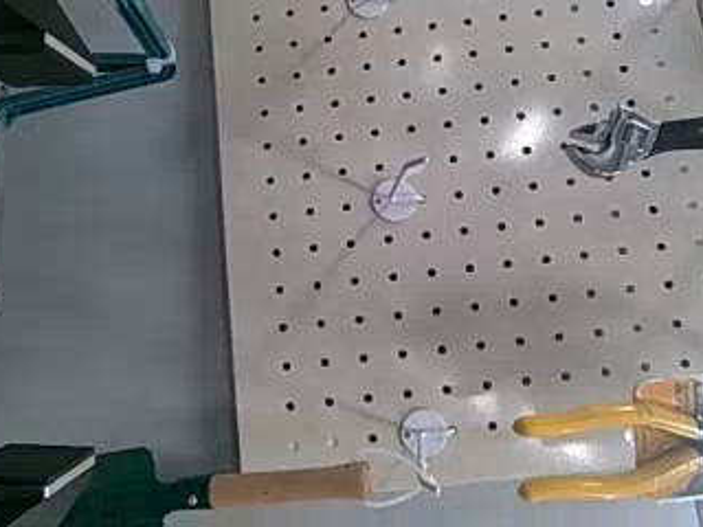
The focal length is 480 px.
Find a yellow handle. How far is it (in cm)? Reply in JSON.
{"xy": [592, 418], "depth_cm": 25.5}
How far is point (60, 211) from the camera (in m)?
0.413
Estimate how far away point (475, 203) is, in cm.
36.5
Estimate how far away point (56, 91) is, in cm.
28.6
